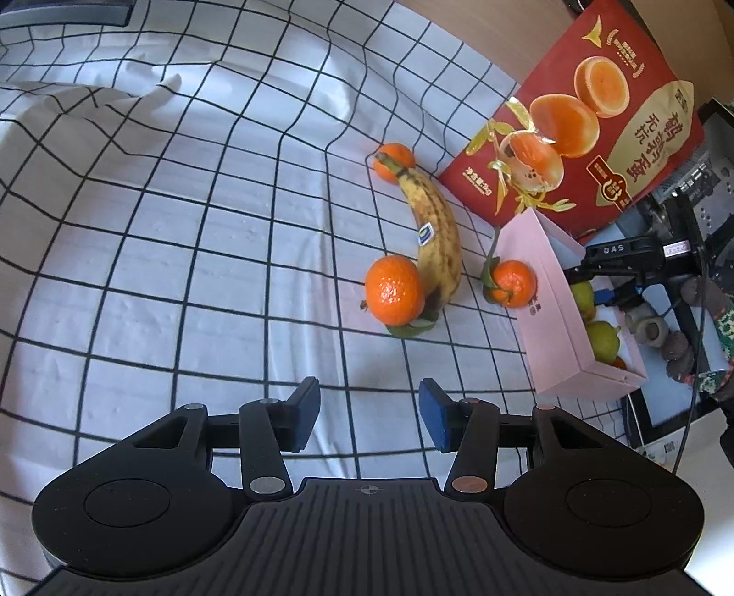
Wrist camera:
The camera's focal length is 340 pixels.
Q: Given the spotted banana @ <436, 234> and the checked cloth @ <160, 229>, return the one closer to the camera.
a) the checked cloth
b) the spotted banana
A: a
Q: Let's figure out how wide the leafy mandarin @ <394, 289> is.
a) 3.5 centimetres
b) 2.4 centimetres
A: a
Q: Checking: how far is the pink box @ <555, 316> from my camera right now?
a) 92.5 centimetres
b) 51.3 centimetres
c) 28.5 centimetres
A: c
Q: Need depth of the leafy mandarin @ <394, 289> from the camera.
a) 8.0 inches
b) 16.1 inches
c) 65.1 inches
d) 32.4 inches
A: a
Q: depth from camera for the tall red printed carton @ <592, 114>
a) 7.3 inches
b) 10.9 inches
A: b
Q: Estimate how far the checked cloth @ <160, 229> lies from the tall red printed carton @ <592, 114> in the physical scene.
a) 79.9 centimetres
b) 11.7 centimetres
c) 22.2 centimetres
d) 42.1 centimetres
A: d
